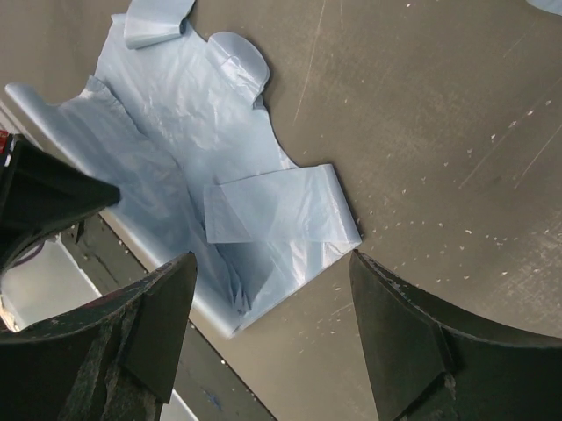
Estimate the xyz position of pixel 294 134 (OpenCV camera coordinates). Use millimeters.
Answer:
(10, -59, 260)

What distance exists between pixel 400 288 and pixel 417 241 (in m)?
0.135

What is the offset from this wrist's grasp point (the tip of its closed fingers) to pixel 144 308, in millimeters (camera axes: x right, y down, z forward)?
(-32, 5, -58)

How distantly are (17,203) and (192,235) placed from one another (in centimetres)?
13.3

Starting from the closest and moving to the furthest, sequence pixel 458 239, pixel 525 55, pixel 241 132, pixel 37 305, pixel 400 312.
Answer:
pixel 400 312, pixel 525 55, pixel 458 239, pixel 241 132, pixel 37 305

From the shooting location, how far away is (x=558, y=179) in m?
0.177

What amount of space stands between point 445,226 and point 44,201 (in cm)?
27.3

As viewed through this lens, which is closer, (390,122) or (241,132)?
(390,122)

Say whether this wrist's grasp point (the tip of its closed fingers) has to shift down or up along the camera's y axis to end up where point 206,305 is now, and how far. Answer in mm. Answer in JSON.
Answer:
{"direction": "down", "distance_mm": 57}

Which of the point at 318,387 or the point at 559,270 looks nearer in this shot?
the point at 559,270

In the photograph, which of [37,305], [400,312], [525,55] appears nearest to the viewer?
[400,312]

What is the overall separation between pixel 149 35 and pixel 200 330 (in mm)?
310

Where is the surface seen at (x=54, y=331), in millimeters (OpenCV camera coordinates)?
(-45, 24, 68)

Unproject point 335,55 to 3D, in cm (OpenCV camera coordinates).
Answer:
(3.6, -10.5, 22.7)

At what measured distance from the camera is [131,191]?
302 mm

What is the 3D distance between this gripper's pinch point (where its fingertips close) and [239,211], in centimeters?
16.3

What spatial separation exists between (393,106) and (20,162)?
25.5 centimetres

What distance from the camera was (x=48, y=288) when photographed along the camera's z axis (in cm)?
61.8

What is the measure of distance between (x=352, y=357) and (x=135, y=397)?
22.7 cm

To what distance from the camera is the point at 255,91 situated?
0.262 metres

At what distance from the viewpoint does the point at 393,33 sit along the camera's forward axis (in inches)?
8.04

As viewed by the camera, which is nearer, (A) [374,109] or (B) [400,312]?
(B) [400,312]

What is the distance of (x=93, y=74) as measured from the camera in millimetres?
389

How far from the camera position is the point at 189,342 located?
1.326ft

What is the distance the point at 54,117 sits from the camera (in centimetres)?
30.5

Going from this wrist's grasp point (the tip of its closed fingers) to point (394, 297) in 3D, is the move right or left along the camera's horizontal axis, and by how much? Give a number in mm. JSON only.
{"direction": "right", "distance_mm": 35}

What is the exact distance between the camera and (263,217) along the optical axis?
0.294 m
